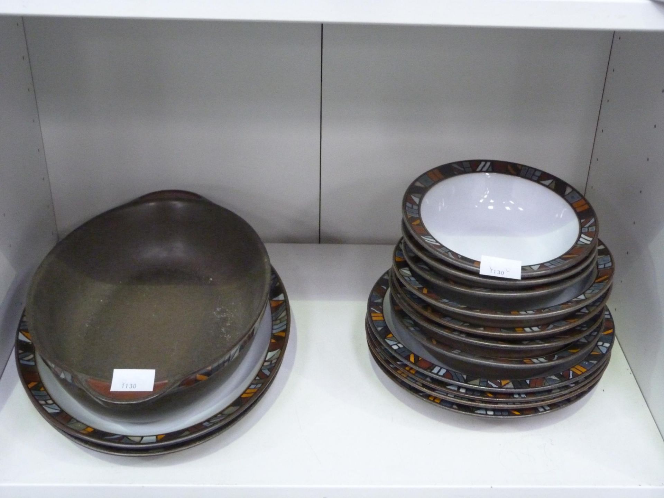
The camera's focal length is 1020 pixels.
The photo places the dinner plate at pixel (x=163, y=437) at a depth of 34.2 inches.
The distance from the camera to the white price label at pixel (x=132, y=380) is 34.4 inches.
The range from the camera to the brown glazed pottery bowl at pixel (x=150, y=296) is 40.1 inches.
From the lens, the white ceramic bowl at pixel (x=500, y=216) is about 39.8 inches away.
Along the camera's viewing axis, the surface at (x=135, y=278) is 41.0 inches out.
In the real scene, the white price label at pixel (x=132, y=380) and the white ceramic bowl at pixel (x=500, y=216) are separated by 15.4 inches, point to point.
